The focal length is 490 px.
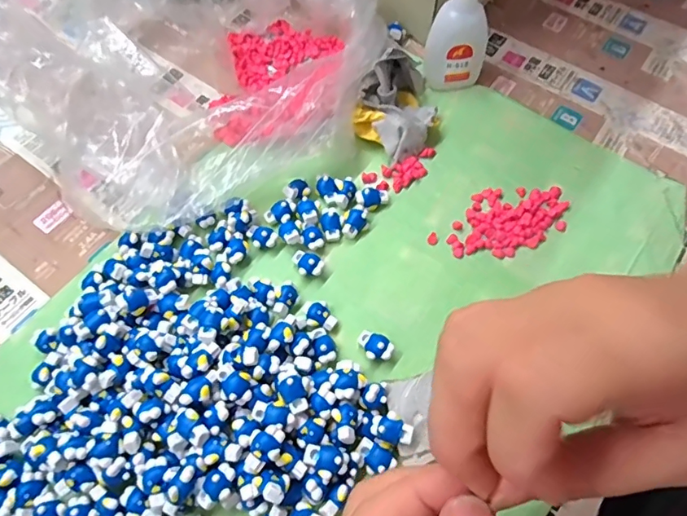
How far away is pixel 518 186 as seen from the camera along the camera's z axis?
0.345 metres

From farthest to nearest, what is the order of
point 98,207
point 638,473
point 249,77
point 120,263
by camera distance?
1. point 249,77
2. point 98,207
3. point 120,263
4. point 638,473

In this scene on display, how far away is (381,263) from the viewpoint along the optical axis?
12.57 inches

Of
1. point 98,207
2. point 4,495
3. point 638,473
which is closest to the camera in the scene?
point 638,473

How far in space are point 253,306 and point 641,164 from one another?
0.287 meters

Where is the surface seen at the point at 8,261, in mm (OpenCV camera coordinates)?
(-218, 2, 327)

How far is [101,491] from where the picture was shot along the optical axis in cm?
25.1

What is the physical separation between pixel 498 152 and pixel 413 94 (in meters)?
0.080

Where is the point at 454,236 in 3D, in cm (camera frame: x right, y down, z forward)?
(7.4, -1.4, 32.5)

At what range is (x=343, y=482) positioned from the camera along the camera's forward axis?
0.816 feet

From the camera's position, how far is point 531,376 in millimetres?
120

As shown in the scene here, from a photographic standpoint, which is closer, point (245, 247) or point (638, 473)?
point (638, 473)

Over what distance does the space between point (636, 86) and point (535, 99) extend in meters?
0.082

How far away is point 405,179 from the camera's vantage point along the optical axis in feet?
1.126

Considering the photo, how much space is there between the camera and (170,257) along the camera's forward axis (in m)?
0.314

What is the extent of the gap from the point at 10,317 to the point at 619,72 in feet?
1.541

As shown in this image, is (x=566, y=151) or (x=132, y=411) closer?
(x=132, y=411)

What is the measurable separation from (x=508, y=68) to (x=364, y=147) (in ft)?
0.467

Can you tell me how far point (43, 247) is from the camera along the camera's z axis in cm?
33.1

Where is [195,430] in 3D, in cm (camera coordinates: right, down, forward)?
(-7.3, 8.5, 24.5)

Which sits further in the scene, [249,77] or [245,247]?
[249,77]

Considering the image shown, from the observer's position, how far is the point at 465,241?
32.2 centimetres

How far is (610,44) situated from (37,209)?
45.9cm
